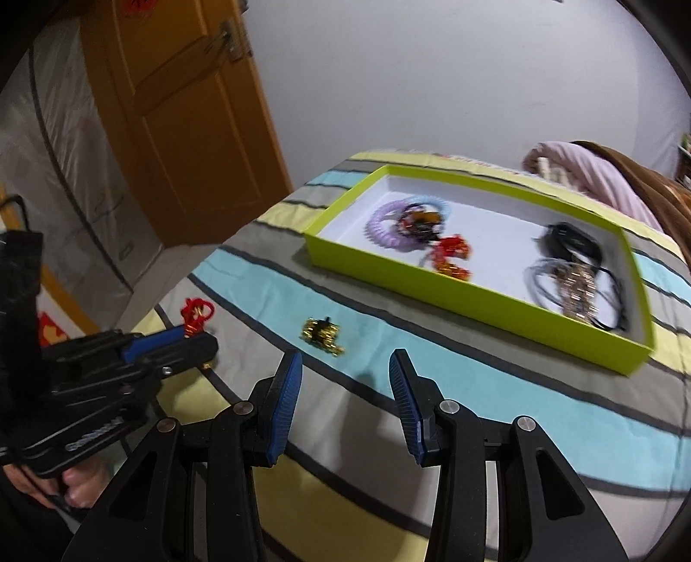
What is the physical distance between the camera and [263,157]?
882mm

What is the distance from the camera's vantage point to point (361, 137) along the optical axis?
43.06 inches

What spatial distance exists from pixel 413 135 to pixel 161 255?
161.7cm

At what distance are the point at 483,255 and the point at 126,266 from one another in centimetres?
171.1

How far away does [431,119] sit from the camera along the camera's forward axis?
3.155ft

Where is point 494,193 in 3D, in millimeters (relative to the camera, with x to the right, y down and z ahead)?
(153, -98, 225)

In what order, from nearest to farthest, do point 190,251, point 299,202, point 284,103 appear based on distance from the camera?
point 299,202, point 284,103, point 190,251

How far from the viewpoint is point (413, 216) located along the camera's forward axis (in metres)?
0.208

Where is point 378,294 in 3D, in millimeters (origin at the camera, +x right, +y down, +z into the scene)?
(25, 3, 189)

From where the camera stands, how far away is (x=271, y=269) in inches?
9.05

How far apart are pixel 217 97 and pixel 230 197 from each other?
468 millimetres

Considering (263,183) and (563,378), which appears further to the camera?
(263,183)

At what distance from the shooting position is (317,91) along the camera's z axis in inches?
37.59

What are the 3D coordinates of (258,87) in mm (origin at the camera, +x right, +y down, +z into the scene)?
(-290, -690, 676)

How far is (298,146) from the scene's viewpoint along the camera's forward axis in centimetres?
118.3

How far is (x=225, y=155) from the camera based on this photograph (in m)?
0.904

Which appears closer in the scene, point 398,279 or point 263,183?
point 398,279

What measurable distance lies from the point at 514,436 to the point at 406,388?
4.3 cm

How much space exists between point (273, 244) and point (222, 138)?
0.901 m

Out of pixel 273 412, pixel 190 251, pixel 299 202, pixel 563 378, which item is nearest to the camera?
pixel 273 412

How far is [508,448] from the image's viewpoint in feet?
0.201

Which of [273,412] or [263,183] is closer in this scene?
[273,412]

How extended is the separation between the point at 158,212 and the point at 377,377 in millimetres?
1643
